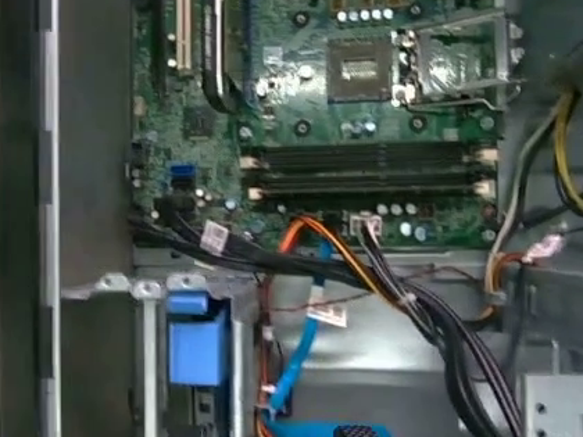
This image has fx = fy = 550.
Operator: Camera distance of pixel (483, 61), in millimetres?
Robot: 369 millimetres or so.
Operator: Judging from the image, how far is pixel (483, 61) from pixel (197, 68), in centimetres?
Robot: Around 18.9 centimetres, point to point.
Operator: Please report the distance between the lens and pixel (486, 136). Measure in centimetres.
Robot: 36.8 centimetres.
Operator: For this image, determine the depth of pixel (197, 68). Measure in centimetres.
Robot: I'd say 38.4 centimetres.
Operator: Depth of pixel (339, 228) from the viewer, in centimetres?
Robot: Approximately 36.1 centimetres.
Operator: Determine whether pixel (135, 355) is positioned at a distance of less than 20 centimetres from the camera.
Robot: nope
